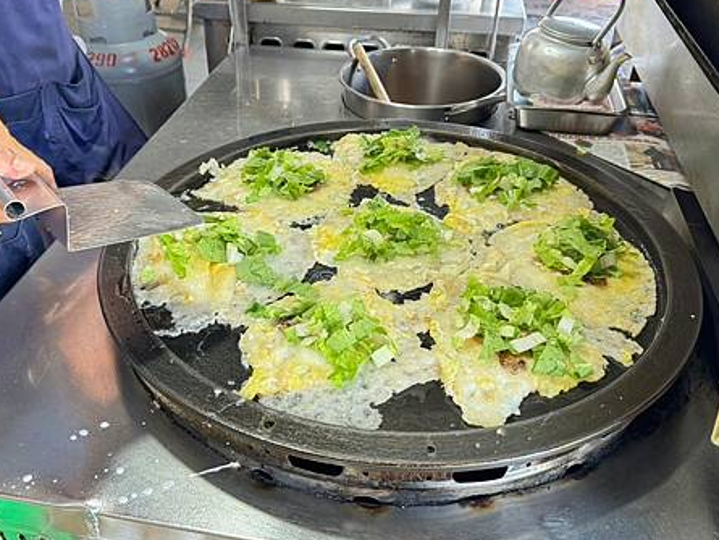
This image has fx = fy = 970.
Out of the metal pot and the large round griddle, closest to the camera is the large round griddle.
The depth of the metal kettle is one hundred fifty-four centimetres.
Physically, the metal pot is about twenty-nine centimetres in length.
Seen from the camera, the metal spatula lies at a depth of one hundred fifteen centimetres.
